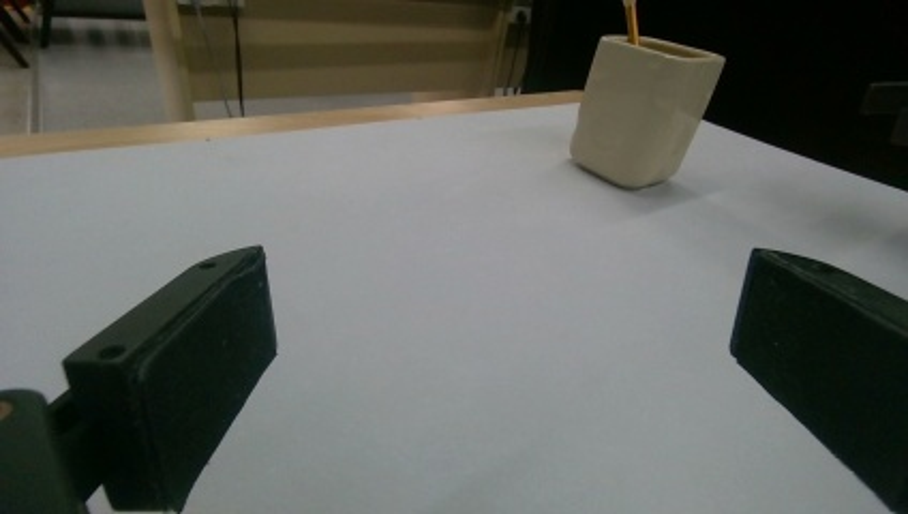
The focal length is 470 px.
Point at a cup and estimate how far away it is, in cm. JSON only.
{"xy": [645, 106], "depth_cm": 35.5}
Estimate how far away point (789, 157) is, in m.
0.53
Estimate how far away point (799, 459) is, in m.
0.19
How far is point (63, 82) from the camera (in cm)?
226.1
